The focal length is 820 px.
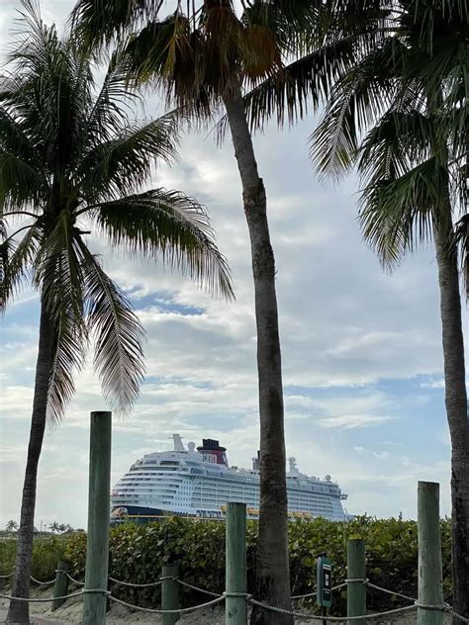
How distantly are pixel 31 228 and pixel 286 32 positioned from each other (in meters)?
5.81

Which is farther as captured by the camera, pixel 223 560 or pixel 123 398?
pixel 123 398

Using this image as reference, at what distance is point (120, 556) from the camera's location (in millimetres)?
13328

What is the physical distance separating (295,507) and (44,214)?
38.0m

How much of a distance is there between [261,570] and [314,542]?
271 cm

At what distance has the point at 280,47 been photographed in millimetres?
10867

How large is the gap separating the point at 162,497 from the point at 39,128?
108 ft

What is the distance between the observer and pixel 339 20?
11.1 metres

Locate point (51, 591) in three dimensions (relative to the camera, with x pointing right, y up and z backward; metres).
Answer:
(-3.59, -5.49, -16.06)

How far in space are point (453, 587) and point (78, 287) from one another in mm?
6908

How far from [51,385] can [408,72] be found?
8.72 m

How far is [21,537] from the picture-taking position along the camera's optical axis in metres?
13.0

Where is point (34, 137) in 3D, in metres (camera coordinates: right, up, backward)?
(-3.44, 3.00, -14.04)

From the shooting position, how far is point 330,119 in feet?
41.9

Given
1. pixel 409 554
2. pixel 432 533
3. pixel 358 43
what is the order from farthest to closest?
pixel 358 43 > pixel 409 554 > pixel 432 533

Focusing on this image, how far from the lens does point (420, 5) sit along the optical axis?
424 inches

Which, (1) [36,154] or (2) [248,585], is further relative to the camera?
(1) [36,154]

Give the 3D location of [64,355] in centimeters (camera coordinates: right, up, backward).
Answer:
(-317, -80, -1528)

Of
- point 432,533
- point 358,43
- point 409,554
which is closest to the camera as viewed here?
point 432,533

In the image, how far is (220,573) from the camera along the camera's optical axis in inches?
457

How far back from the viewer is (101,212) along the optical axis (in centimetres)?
1401

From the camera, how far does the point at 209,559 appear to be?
38.3 feet

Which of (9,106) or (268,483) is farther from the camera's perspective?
(9,106)
